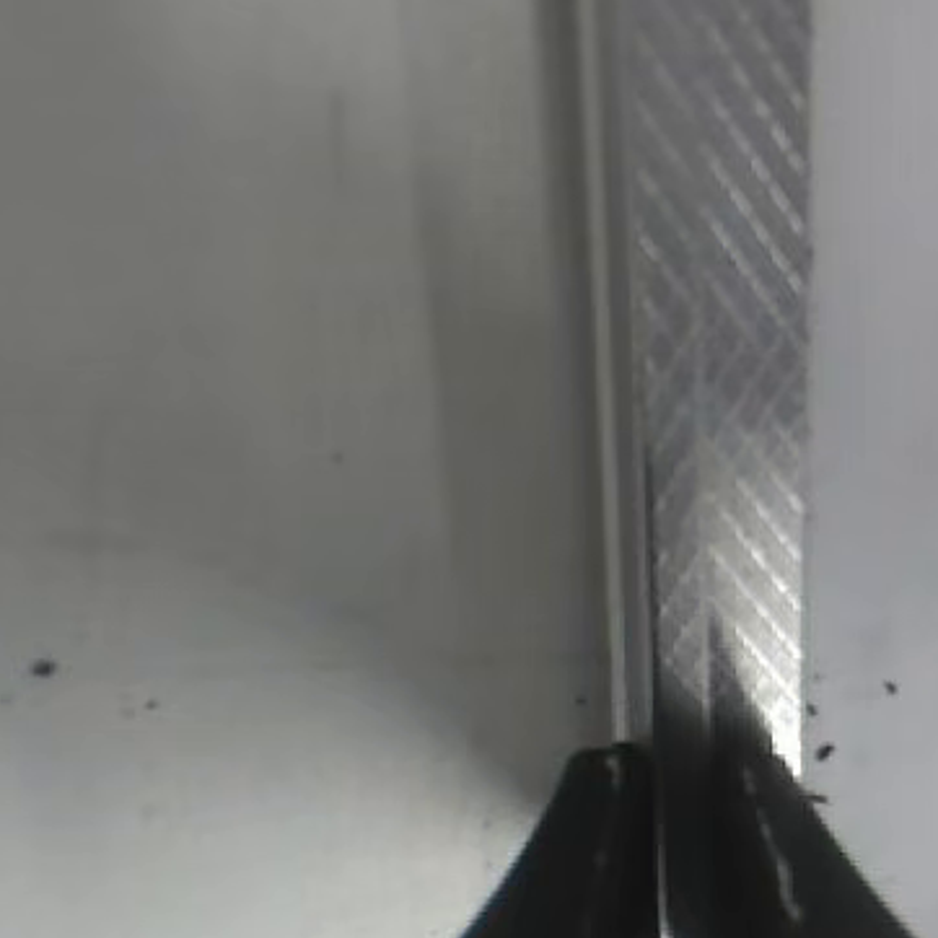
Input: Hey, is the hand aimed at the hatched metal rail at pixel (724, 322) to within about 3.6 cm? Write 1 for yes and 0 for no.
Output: 0
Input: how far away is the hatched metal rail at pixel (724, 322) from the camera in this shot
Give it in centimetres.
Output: 10.3
